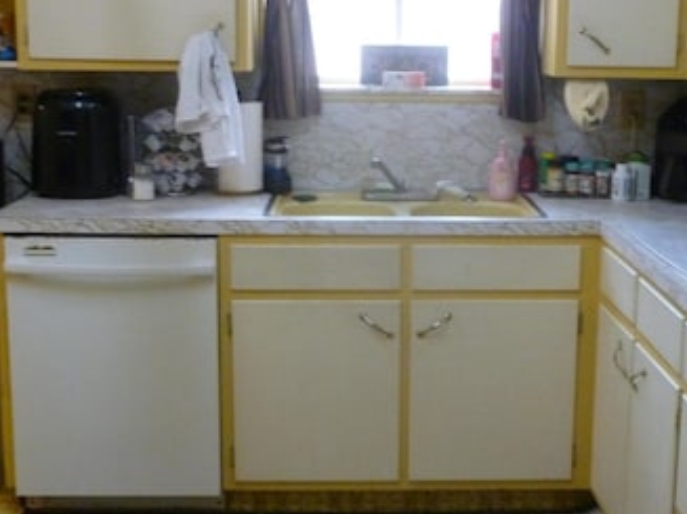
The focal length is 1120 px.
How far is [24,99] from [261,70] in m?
0.79

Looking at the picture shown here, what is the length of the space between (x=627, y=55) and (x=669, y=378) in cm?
124

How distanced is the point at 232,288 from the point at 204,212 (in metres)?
0.23

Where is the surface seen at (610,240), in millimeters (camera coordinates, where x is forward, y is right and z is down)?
(3046, 735, -46)

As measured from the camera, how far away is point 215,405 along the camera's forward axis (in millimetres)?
3236

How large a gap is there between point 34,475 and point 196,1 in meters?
1.46

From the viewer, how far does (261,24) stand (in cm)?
358

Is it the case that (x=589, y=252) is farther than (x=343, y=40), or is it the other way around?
(x=343, y=40)

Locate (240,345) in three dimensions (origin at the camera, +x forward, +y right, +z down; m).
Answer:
(3.20, -0.29, 0.25)

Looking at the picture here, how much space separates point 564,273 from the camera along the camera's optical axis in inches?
124

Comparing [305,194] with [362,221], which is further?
[305,194]

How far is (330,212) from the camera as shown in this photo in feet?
11.6

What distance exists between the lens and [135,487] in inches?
130

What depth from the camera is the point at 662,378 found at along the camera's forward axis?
2.54 metres

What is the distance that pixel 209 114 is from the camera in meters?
3.24

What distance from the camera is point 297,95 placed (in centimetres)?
359

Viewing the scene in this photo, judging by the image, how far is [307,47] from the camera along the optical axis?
359 cm

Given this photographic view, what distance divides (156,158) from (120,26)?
43 centimetres

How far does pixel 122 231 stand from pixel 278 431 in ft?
2.39

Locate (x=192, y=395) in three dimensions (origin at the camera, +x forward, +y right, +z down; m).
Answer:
(3.23, -0.43, 0.40)
